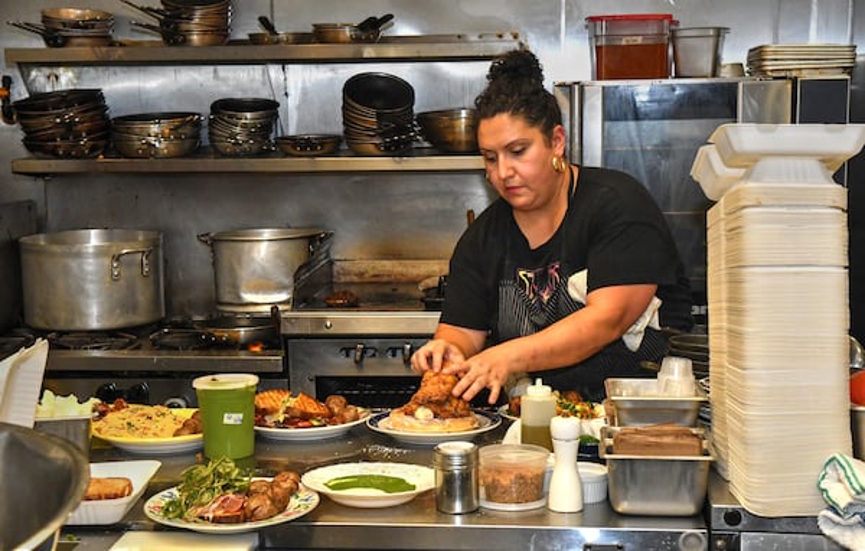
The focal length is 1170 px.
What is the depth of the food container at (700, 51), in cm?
494.5
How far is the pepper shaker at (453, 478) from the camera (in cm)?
242.8
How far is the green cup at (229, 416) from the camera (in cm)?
281.2
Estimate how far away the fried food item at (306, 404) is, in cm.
309.8
